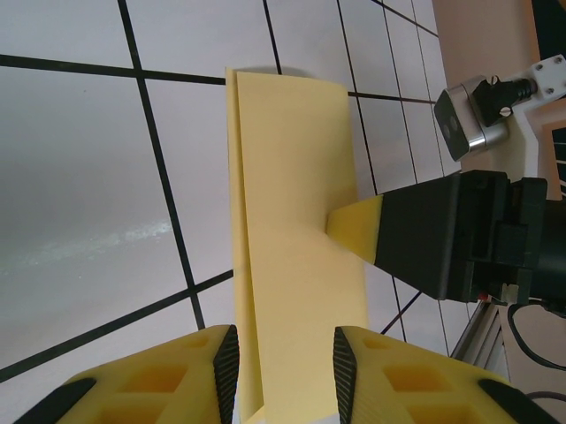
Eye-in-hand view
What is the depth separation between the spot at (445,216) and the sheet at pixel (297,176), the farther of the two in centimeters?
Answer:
6.5 centimeters
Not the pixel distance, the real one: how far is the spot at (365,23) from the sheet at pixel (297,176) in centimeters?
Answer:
20.1 centimeters
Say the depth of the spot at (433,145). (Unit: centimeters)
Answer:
44.1 centimeters
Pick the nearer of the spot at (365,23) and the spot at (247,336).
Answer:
the spot at (247,336)
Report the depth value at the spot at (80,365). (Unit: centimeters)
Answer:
12.7 centimeters
